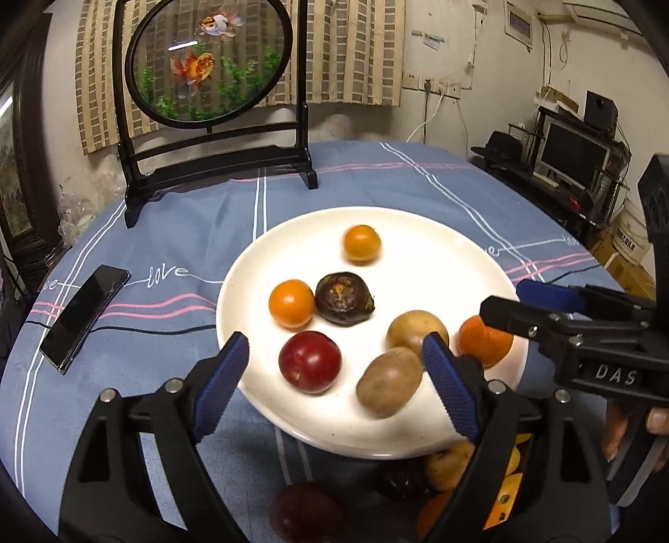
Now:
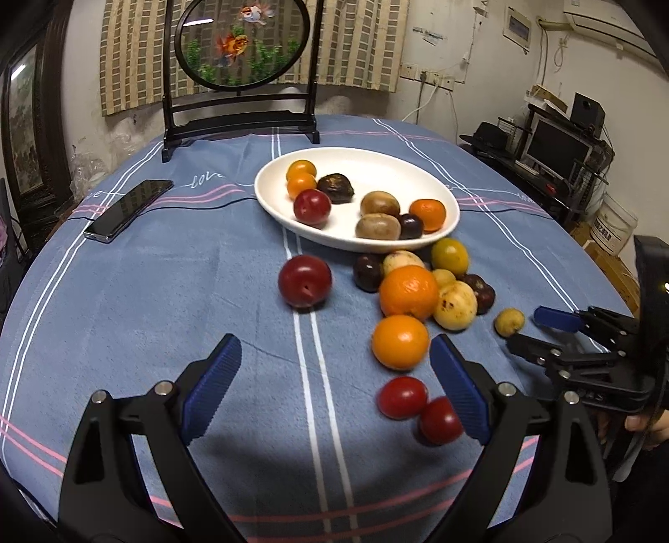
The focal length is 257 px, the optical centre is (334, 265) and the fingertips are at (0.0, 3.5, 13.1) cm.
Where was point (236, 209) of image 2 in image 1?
[199, 341]
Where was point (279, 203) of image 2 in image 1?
[255, 331]
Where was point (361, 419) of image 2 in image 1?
out of view
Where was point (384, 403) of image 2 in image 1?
out of view
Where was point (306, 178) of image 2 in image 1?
[298, 293]
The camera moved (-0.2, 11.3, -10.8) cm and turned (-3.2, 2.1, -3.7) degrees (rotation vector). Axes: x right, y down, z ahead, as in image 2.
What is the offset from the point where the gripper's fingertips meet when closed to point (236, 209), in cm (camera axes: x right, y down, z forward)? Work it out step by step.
Match in image 1: (199, 341)
Lens distortion: too large to triangulate
Estimated depth ≈ 29.1 cm
Right of the camera ≈ -11.9 cm
Down from the camera ≈ -6.8 cm
From the fingertips = (right, down, depth) - fingertips = (-11.9, -6.8, 29.1) - (0.0, 3.5, 13.1) = (-11.9, -10.3, 16.0) cm
Would closing now pinch that exact spot? no
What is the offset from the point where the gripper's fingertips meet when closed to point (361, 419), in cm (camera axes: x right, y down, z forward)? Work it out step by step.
Match in image 1: out of view, so can't triangulate
Estimated depth ≈ 13.7 cm
Right of the camera ≈ 1.6 cm
Down from the camera ≈ 9.6 cm
From the fingertips = (right, down, depth) - fingertips = (1.6, 9.6, 13.7) - (0.0, 3.5, 13.1) = (1.6, 6.1, 0.6) cm
Would closing now pinch that exact spot? no
